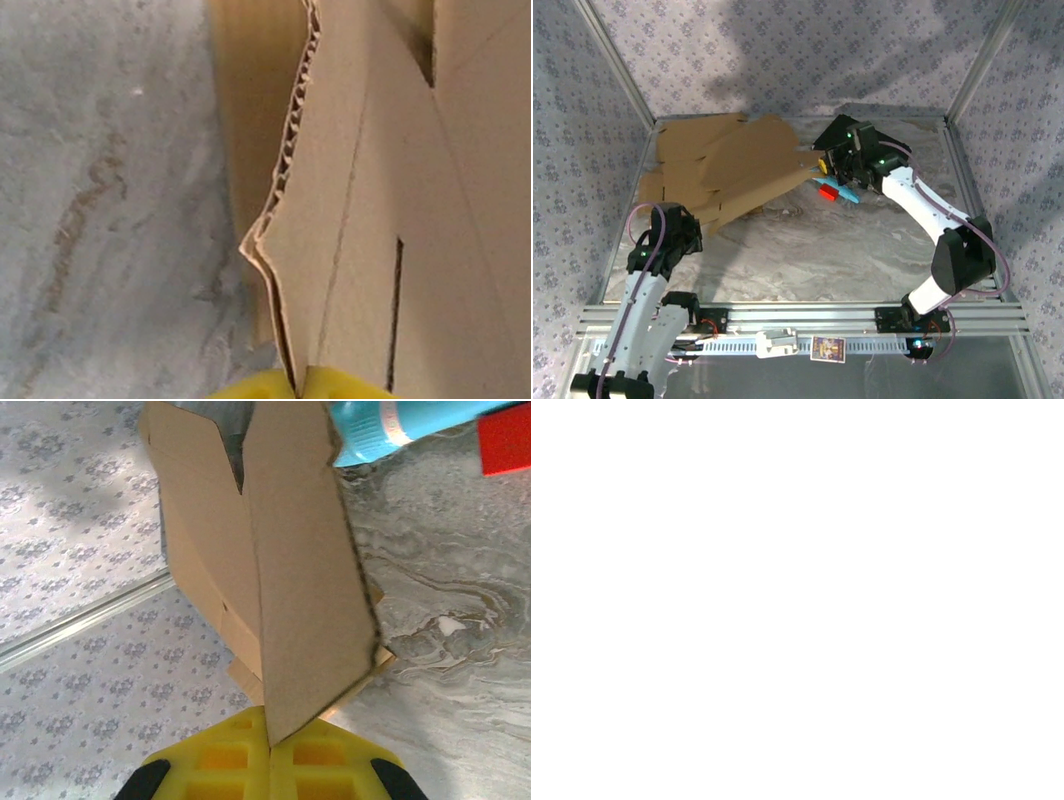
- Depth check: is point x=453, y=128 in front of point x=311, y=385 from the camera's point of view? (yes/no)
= no
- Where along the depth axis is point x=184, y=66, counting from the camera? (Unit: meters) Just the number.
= 0.213
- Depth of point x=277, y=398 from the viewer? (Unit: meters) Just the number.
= 0.080
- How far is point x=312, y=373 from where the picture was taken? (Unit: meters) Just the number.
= 0.088
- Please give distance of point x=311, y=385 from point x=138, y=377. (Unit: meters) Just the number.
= 0.205
